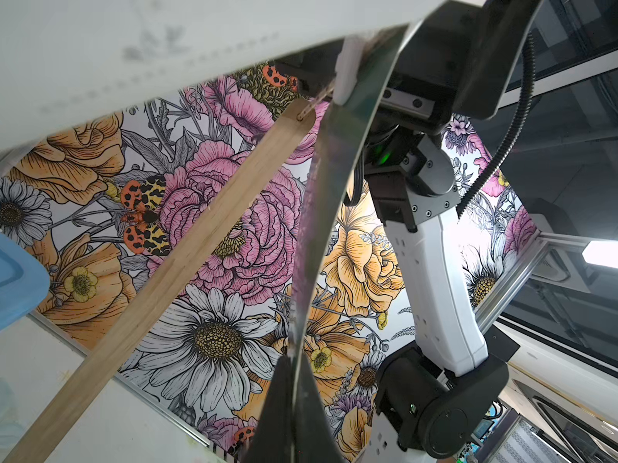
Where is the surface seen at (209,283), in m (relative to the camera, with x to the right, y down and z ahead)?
(-0.222, 0.106, 0.566)

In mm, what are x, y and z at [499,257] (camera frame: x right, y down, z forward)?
(553, 70, 792)

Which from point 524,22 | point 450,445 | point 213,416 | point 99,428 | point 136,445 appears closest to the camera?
point 524,22

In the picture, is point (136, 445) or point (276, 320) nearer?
point (136, 445)

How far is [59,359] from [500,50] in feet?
2.030

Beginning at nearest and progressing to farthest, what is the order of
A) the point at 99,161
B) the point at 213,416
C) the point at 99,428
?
the point at 99,428 < the point at 99,161 < the point at 213,416

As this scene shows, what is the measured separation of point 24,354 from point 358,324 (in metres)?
0.630

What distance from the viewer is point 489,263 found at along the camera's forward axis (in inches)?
30.82

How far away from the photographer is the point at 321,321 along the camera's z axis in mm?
651

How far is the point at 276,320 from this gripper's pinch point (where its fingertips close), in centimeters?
54.8

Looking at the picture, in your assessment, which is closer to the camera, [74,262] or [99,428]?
[99,428]

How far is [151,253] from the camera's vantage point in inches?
20.77

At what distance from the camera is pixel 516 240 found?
0.803m

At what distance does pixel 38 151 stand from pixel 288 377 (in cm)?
64.7

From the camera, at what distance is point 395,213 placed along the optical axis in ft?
0.909

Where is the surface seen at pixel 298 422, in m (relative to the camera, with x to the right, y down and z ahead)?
(-0.003, 0.045, 0.067)

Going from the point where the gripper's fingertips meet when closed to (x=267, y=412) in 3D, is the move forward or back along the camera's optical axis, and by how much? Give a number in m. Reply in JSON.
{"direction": "back", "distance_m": 0.027}

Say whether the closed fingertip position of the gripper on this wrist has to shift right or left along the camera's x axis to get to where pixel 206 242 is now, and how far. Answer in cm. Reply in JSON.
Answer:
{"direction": "left", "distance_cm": 8.8}

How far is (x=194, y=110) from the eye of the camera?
520 mm

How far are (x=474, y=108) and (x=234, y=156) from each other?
0.488 meters

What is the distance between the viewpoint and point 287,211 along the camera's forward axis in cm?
59.6

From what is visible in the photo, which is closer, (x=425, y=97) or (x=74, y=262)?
(x=425, y=97)

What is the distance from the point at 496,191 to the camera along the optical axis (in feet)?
2.509

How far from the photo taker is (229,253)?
57.1cm

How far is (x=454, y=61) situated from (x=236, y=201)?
187 mm

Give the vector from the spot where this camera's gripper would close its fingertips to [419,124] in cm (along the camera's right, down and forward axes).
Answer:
(8.0, -11.6, 8.2)

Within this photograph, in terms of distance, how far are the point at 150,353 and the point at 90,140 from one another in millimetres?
423
